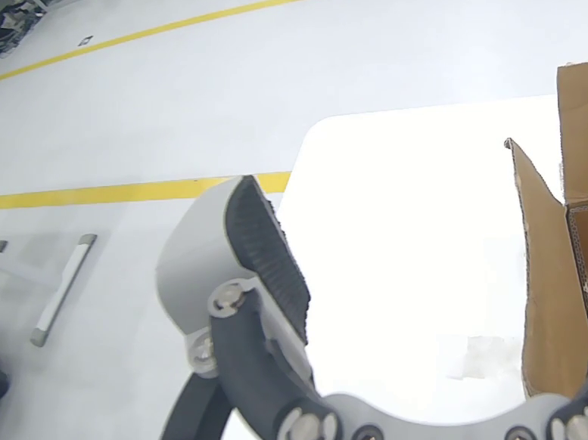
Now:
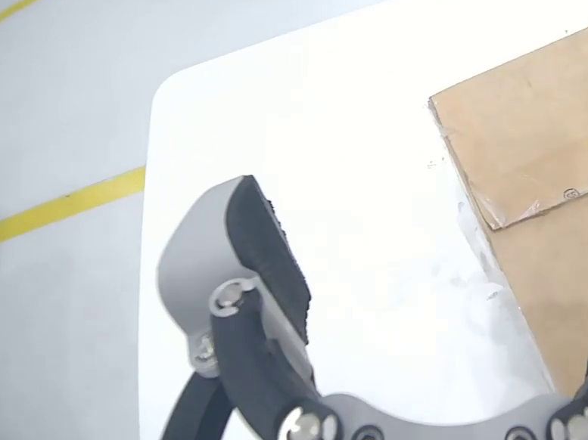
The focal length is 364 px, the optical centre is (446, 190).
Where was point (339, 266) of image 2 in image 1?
[423, 324]
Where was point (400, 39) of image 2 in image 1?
[524, 135]
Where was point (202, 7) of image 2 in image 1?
[349, 55]
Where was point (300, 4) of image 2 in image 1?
[430, 70]
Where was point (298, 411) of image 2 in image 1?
on the gripper
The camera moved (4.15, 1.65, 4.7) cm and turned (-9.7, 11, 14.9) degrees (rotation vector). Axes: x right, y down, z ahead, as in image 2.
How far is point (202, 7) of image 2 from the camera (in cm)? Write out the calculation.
In image 1: (349, 55)
Lens distortion: too large to triangulate
Depth by eye ~ 149.5 cm
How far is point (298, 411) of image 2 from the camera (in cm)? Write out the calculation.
In image 1: it moves with the camera, so can't triangulate
Depth by eye ~ 6.0 cm
